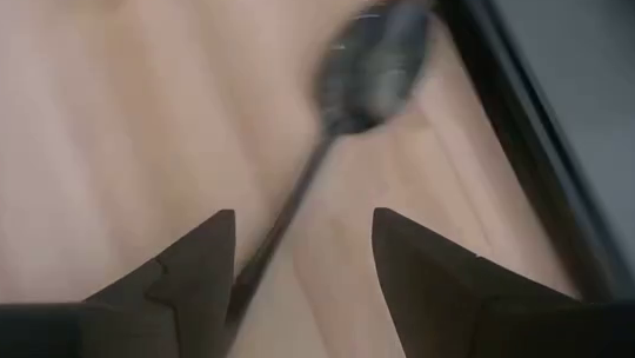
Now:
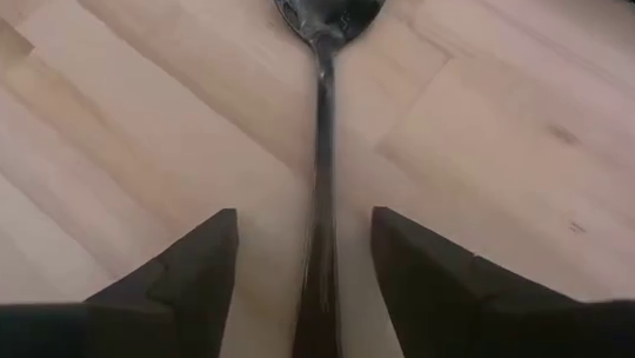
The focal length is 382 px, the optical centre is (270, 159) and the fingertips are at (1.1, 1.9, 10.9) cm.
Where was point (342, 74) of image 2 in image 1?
[337, 153]
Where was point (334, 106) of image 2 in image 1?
[320, 170]
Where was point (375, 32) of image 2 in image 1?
[373, 135]
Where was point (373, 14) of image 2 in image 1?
[376, 123]
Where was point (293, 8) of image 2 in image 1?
[327, 95]
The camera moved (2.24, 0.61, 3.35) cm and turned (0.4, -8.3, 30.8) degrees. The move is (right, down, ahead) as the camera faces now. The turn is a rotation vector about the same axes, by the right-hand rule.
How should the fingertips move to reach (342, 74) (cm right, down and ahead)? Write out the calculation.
In image 1: (337, 153)
Lens distortion: small
Without the rotation = (337, 153) rotated by (-0.4, 8.3, -30.8) degrees = (381, 106)
Parallax in x = 381 - 342 = 39 px
Pixels from centre = 381 - 270 = 111 px
Depth = (focal length × move right - pixels from centre × move ahead) / parallax = (382 × 2.24 - 111 × 3.35) / 39 = (855.68 - 371.85) / 39 = 483.83 / 39 = 12.4 cm
Right of the camera = (x - centre x) × depth / focal length = (342 - 270) × 12.4 / 382 = 2.3 cm
Down from the camera = (y - centre y) × depth / focal length = (74 - 159) × 12.4 / 382 = -2.8 cm
Offset = (right, down, depth) - fingertips = (2.3, -2.8, 12.4) - (1.1, 1.9, 10.9) = (1.2, -4.7, 1.5) cm
Between the fingers? no
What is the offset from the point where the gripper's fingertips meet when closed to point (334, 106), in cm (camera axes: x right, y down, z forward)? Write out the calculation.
In image 1: (320, 170)
Lens distortion: small
Without the rotation = (320, 170) rotated by (-0.4, 8.3, -30.8) degrees = (374, 130)
Parallax in x = 374 - 334 = 40 px
Pixels from centre = 374 - 270 = 104 px
Depth = (focal length × move right - pixels from centre × move ahead) / parallax = (382 × 2.24 - 104 × 3.35) / 40 = (855.68 - 348.4) / 40 = 507.28 / 40 = 12.7 cm
Right of the camera = (x - centre x) × depth / focal length = (334 - 270) × 12.7 / 382 = 2.1 cm
Down from the camera = (y - centre y) × depth / focal length = (106 - 159) × 12.7 / 382 = -1.8 cm
Offset = (right, down, depth) - fingertips = (2.1, -1.8, 12.7) - (1.1, 1.9, 10.9) = (1.0, -3.7, 1.8) cm
Between the fingers? no
